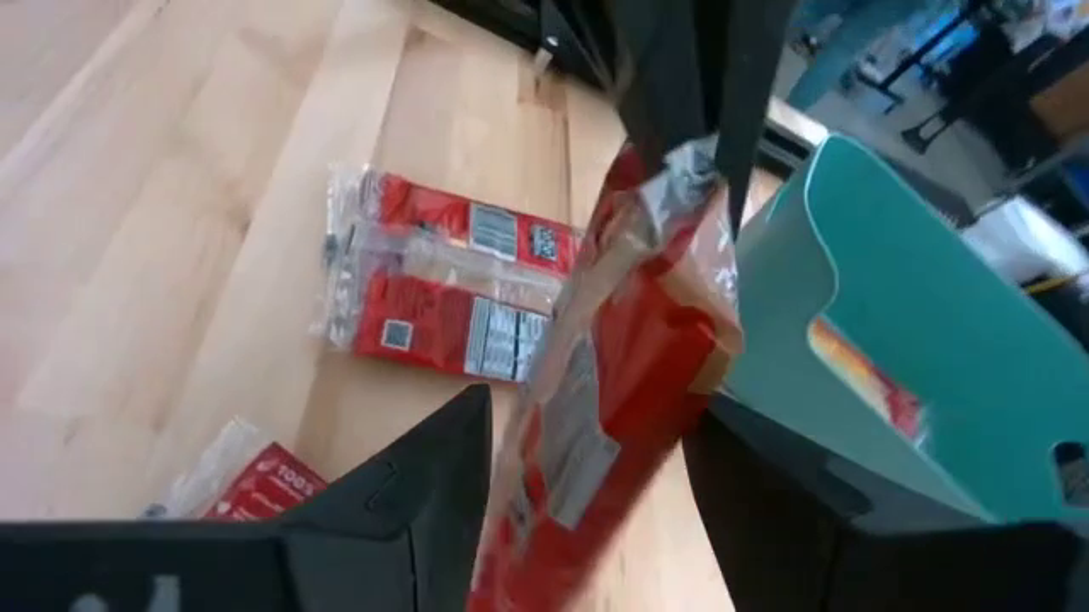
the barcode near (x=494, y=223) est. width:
27 mm.
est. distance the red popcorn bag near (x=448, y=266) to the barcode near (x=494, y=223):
44 mm.
